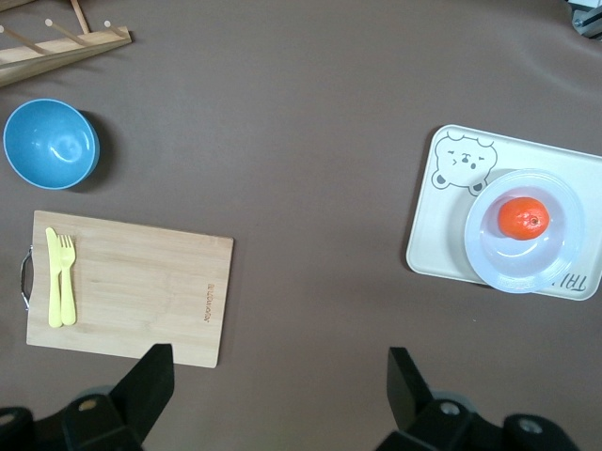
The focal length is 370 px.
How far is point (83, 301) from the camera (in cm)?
62.5
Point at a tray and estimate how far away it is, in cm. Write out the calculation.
Position in the image: (151, 284)
Endpoints: (34, 277), (225, 303)
Span in pixels = sqrt((225 - 34)**2 + (303 - 277)**2) = 193 px
Real span ~ 32.6 cm
Depth = focal length * real span / span in pixels = 370 * 32.6 / 193 = 62.5 cm
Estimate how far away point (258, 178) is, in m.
0.626
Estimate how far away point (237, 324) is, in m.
0.659
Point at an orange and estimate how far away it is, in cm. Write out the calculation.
Position in the image: (523, 218)
Endpoints: (523, 197), (523, 240)
Span in pixels = 240 - 197 = 43 px
Real span ~ 7.2 cm
Depth = focal length * real span / span in pixels = 370 * 7.2 / 43 = 62.0 cm
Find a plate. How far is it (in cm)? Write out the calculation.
Position in the image: (513, 265)
Endpoints: (524, 169), (524, 292)
Span in pixels = 292 - 169 = 123 px
Real span ~ 22.5 cm
Depth = focal length * real span / span in pixels = 370 * 22.5 / 123 = 67.7 cm
